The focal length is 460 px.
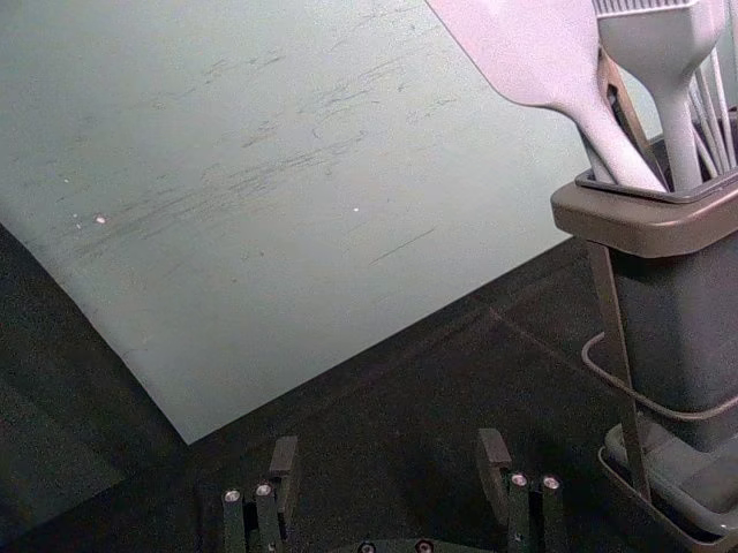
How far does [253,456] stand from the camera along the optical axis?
1.414ft

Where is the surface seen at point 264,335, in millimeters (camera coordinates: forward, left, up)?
(722, 169, -105)

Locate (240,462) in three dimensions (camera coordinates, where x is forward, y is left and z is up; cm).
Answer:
(42.7, 12.3, -18.3)

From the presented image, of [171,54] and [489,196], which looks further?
[489,196]

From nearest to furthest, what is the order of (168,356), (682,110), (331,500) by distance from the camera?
(682,110)
(331,500)
(168,356)

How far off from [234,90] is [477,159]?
0.393 m

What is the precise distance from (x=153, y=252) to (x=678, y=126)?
0.621 m

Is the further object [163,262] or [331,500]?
[163,262]

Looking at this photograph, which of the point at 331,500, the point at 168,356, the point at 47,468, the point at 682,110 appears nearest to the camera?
the point at 682,110

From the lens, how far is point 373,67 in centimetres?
65.0

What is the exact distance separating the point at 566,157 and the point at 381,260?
386 mm

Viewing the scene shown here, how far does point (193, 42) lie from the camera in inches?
22.32

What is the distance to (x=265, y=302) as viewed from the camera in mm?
706

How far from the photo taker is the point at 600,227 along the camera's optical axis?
0.191 m

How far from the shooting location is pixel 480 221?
2.595 feet

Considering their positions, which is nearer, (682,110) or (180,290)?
(682,110)

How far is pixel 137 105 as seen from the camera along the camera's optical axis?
0.569 meters

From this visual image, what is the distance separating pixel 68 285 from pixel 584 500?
0.643 m

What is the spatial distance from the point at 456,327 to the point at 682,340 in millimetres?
279

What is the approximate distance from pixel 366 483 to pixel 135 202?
47.3 centimetres

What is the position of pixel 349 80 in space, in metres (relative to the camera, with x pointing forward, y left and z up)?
(0.645, 0.030, 0.270)

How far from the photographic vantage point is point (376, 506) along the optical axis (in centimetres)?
33.7

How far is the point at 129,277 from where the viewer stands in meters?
0.629
